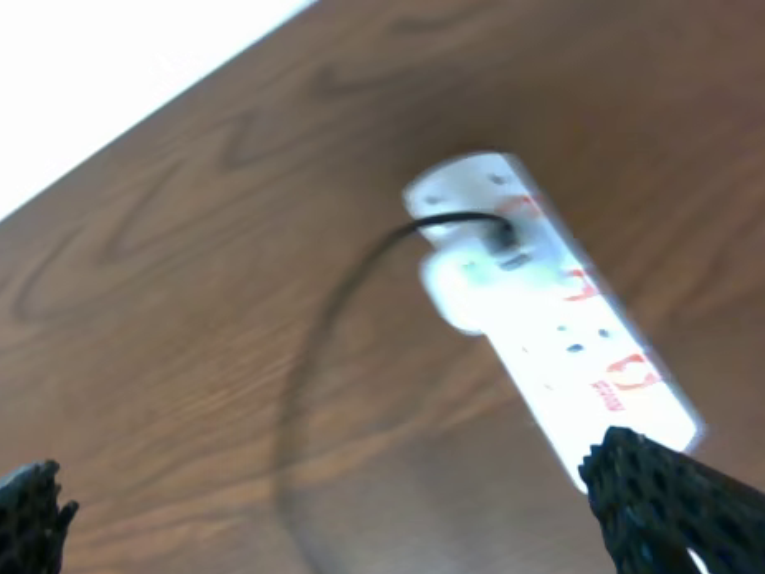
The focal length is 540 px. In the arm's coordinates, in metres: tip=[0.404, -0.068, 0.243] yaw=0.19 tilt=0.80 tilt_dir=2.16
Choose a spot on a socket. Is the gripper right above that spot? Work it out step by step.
Socket: pixel (531, 298)
Where the gripper would land: (465, 468)
Error right in the picture ≈ 0.046 m
Error up in the picture ≈ 0.092 m
Picture right, in the arm's axes = (cos(yaw), sin(yaw)) = (cos(0.19), sin(0.19)) = (0.982, 0.189)
Picture up, in the arm's axes = (-sin(yaw), cos(yaw)) = (-0.189, 0.982)
Move = error right × picture right + error up × picture up = 0.046 × (0.982, 0.189) + 0.092 × (-0.189, 0.982) = (0.028, 0.099) m
Goal = tip + move = (0.404, -0.068) + (0.028, 0.099) = (0.432, 0.031) m
Length of the move = √(0.028² + 0.099²) = 0.103 m
Lined up (within 0.02 m)? 0.103 ≥ 0.02, so no
